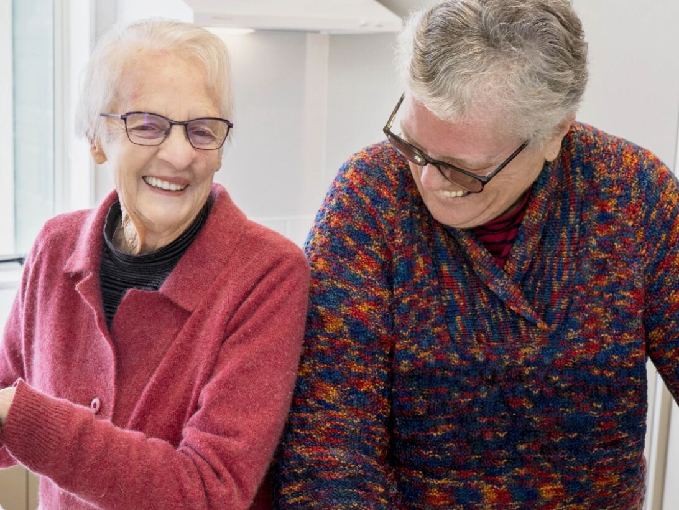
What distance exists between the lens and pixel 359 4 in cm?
297

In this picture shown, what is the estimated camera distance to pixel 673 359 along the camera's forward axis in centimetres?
122

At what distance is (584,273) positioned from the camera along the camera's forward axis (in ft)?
3.89

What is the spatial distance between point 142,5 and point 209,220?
1790mm

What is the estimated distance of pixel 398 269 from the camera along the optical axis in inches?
45.9

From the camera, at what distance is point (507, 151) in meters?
1.12

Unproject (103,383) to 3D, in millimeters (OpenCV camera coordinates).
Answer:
(-254, 139, 1139)

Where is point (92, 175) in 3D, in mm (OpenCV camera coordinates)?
(-699, -226, 2999)

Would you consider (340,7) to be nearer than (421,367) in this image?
No

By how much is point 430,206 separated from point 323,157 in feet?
7.26

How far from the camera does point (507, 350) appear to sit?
45.7 inches

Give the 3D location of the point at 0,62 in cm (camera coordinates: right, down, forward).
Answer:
(-98, -56, 306)

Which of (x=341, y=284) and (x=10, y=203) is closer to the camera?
(x=341, y=284)

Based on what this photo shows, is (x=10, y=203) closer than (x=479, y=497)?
No

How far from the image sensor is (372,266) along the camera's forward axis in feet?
3.79

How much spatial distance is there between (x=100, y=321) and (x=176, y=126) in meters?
0.23

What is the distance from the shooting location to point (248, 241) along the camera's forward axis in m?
1.14

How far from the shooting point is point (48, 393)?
118 centimetres

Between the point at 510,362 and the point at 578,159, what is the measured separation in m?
0.25

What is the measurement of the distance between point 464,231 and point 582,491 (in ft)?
1.07

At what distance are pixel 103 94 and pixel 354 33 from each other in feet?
6.80
